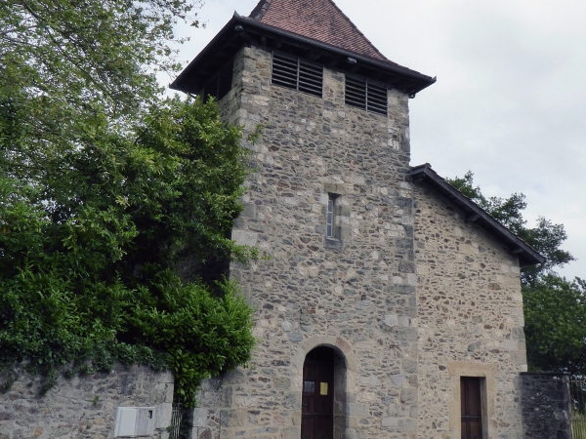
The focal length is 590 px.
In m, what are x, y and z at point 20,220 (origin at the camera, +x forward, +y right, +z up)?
(7.74, -3.57, -0.02)

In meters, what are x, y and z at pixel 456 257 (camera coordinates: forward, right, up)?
(13.07, 3.63, -0.83)

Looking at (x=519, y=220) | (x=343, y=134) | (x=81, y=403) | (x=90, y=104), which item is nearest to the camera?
(x=81, y=403)

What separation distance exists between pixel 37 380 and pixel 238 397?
329 cm

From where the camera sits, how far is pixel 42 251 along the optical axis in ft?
27.5

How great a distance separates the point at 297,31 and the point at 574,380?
377 inches

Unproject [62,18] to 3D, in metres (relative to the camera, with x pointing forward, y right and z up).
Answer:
(8.47, -3.32, 2.91)

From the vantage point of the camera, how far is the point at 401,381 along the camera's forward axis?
11.4m

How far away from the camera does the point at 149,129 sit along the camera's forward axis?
32.7 ft

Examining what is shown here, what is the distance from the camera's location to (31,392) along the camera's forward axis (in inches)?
308

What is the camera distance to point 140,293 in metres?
9.39

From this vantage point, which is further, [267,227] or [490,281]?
[490,281]

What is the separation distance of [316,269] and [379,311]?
156 cm

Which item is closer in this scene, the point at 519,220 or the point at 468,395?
the point at 468,395

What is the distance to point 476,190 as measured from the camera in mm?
28358

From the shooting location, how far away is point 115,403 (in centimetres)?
851

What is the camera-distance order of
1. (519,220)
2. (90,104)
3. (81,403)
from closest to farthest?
1. (81,403)
2. (90,104)
3. (519,220)

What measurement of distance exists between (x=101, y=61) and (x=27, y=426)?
5.34 metres

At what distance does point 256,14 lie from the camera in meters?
12.6

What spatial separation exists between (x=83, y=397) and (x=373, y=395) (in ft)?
17.5

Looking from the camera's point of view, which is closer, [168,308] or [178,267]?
[168,308]

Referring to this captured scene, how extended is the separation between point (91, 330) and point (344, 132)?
641 cm

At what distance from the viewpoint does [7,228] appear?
800 cm
